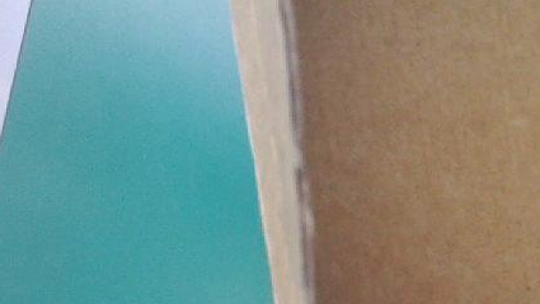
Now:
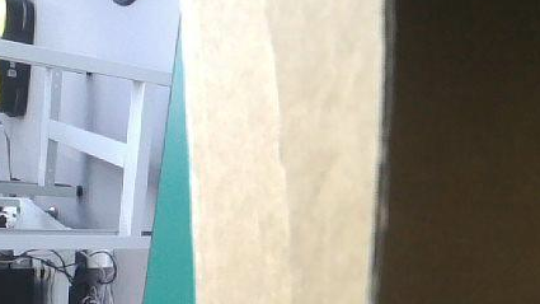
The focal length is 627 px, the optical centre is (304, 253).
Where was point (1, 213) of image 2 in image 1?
out of view
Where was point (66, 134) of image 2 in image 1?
out of view
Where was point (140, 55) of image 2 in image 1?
out of view
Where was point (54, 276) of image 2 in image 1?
out of view
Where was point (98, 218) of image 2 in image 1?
out of view
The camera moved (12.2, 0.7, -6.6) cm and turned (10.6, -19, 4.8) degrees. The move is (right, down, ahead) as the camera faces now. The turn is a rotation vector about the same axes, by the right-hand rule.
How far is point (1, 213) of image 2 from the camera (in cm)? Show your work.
Match in image 1: out of view, so can't triangulate
Depth ≈ 187.6 cm
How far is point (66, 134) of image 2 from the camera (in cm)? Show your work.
Match in image 1: out of view, so can't triangulate
Depth ≈ 174.1 cm
